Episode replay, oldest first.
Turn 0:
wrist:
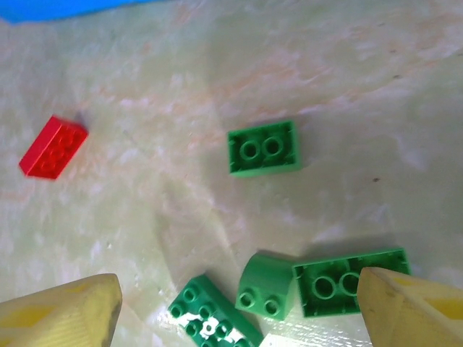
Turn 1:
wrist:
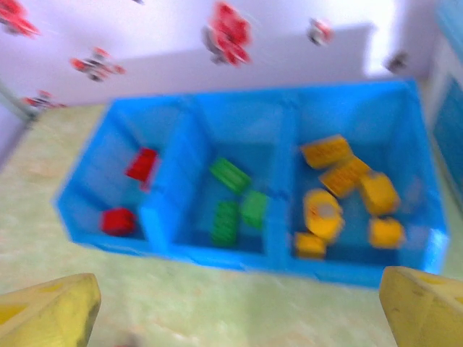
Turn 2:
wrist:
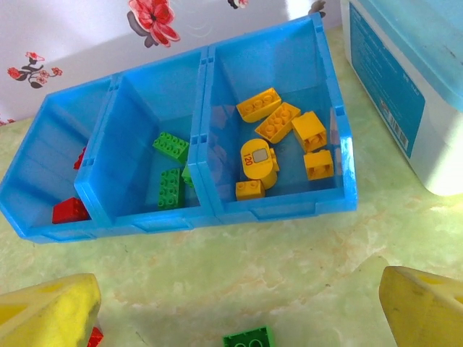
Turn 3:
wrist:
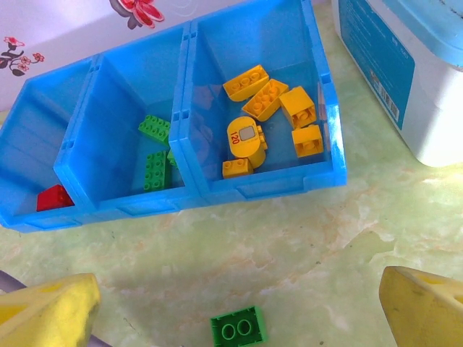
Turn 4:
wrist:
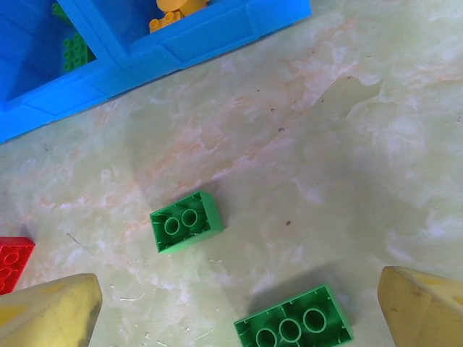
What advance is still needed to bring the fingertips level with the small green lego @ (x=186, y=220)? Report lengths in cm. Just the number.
10.8
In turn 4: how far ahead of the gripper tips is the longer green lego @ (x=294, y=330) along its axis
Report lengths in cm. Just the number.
4.5
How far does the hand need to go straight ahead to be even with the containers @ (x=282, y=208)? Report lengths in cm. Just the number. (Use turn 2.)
19.4
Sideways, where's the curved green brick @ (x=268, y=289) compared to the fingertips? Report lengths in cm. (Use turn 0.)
right: 1.9
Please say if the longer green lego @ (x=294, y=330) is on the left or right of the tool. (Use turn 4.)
right
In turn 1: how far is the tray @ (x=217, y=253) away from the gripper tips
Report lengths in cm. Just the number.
26.2
